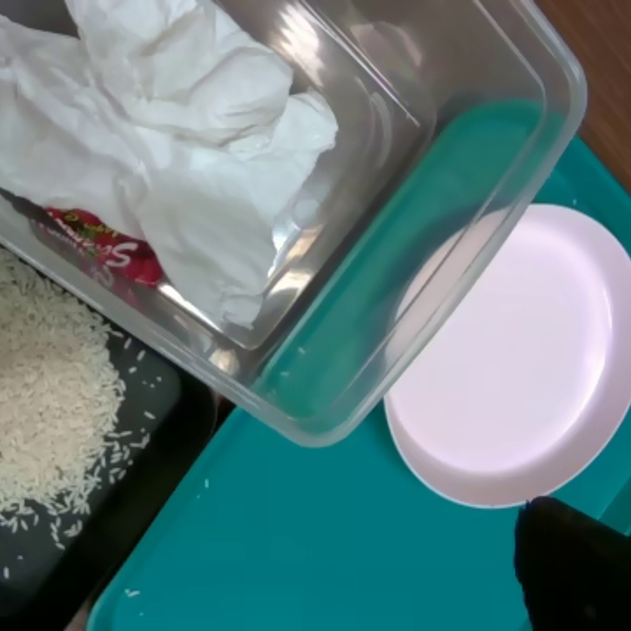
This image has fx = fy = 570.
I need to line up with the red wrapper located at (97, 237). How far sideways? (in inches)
About 2.6 inches left.
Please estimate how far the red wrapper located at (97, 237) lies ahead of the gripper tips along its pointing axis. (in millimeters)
Around 170 millimeters to go.
